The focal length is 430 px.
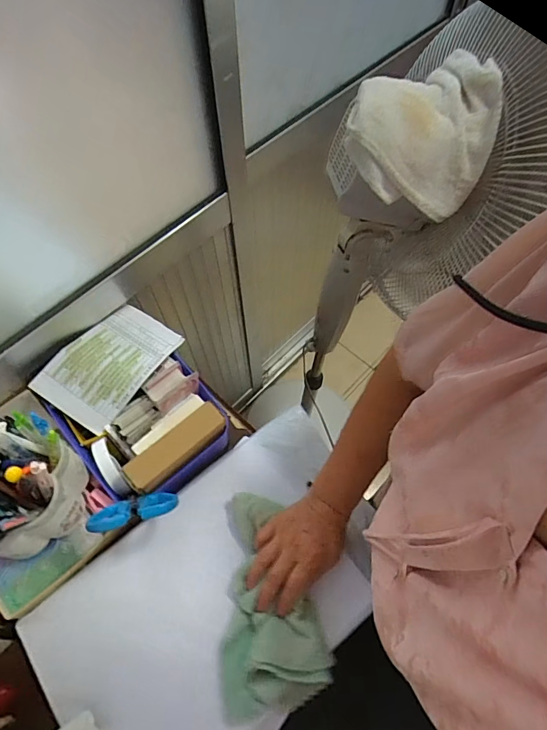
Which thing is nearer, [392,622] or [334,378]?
[392,622]

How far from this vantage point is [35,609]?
0.54 metres

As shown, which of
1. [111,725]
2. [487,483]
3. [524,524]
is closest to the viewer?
[524,524]

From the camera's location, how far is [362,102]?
487 millimetres

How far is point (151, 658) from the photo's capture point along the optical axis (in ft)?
1.67

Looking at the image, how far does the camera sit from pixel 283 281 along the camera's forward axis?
147.7 centimetres

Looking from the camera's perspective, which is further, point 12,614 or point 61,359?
point 61,359

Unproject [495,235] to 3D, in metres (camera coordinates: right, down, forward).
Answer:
(0.257, -0.150, 0.496)

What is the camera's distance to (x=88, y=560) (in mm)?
562

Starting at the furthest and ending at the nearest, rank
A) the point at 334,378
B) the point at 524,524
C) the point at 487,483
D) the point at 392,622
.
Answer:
the point at 334,378
the point at 392,622
the point at 487,483
the point at 524,524

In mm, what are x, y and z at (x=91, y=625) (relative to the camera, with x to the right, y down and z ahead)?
(-224, 321, 526)

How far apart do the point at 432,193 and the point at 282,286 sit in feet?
3.28

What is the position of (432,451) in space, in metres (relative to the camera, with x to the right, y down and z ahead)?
(0.120, 0.065, 0.325)

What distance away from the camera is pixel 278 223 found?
1.18 m

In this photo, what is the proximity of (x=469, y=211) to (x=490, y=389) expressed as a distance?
33.5 cm

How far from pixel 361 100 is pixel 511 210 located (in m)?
0.21

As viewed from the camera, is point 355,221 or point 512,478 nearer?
point 512,478

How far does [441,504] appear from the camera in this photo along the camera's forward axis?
1.035 feet

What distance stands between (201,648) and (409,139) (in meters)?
0.64

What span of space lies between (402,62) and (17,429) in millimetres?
1035

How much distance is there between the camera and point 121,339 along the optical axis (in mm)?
649

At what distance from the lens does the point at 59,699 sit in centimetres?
49.0

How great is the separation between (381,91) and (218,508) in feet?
1.84
